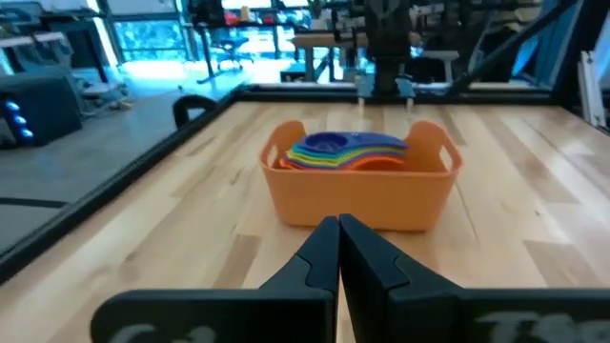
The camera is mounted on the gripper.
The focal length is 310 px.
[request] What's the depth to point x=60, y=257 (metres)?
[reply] 0.332 m
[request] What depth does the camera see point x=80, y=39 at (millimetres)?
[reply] 3659 mm
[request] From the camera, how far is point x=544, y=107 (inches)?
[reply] 28.1 in
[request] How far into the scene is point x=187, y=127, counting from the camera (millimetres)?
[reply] 635 mm
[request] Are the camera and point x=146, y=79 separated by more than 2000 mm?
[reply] Yes
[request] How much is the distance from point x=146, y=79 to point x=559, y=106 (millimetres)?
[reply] 4553 mm
